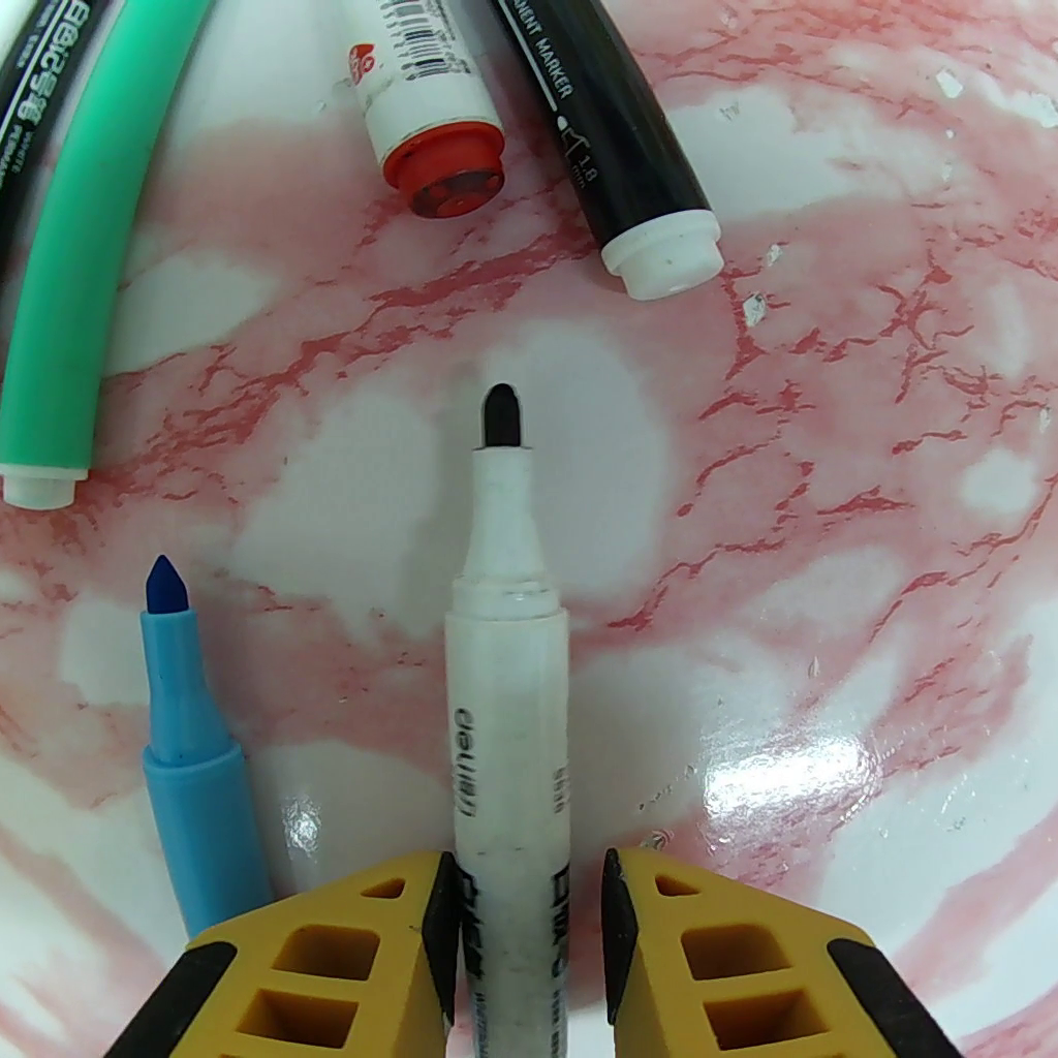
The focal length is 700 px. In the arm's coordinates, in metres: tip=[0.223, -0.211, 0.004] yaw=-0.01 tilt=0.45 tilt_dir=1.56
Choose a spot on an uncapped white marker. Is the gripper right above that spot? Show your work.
Uncapped white marker: pixel (509, 662)
Going straight down, the gripper lands at: (491, 852)
Gap right in the image ≈ 0.003 m
Gap up in the image ≈ 0.032 m
Image right, in the arm's axes = (cos(yaw), sin(yaw)) = (cos(-0.01), sin(-0.01)) = (1.000, -0.010)
Image up, in the arm's axes = (-sin(yaw), cos(yaw)) = (0.010, 1.000)
Move = gap right × image right + gap up × image up = 0.003 × (1.000, -0.010) + 0.032 × (0.010, 1.000) = (0.003, 0.032) m
New position = tip + move = (0.223, -0.211) + (0.003, 0.032) = (0.226, -0.179) m
Length of the move = √(0.003² + 0.032²) = 0.032 m
Lined up (within 0.02 m)? 0.032 ≥ 0.02, so no
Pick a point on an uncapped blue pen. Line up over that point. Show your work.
Uncapped blue pen: pixel (189, 744)
Going straight down, the gripper lands at: (491, 852)
Gap right in the image ≈ -0.039 m
Gap up in the image ≈ 0.019 m
Image right, in the arm's axes = (cos(yaw), sin(yaw)) = (cos(-0.01), sin(-0.01)) = (1.000, -0.010)
Image up, in the arm's axes = (-sin(yaw), cos(yaw)) = (0.010, 1.000)
Move = gap right × image right + gap up × image up = -0.039 × (1.000, -0.010) + 0.019 × (0.010, 1.000) = (-0.039, 0.019) m
New position = tip + move = (0.223, -0.211) + (-0.039, 0.019) = (0.184, -0.192) m
Length of the move = √((-0.039)² + 0.019²) = 0.043 m
Lined up before the move (within 0.02 m)? 0.043 ≥ 0.02, so no
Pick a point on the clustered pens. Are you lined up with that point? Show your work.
Clustered pens: pixel (81, 257)
Going straight down, the gripper lands at: (491, 852)
Gap right in the image ≈ -0.057 m
Gap up in the image ≈ 0.083 m
Image right, in the arm's axes = (cos(yaw), sin(yaw)) = (cos(-0.01), sin(-0.01)) = (1.000, -0.010)
Image up, in the arm's axes = (-sin(yaw), cos(yaw)) = (0.010, 1.000)
Move = gap right × image right + gap up × image up = -0.057 × (1.000, -0.010) + 0.083 × (0.010, 1.000) = (-0.056, 0.084) m
New position = tip + move = (0.223, -0.211) + (-0.056, 0.084) = (0.167, -0.127) m
Length of the move = √((-0.056)² + 0.084²) = 0.101 m
Lined up (within 0.02 m)? 0.101 ≥ 0.02, so no
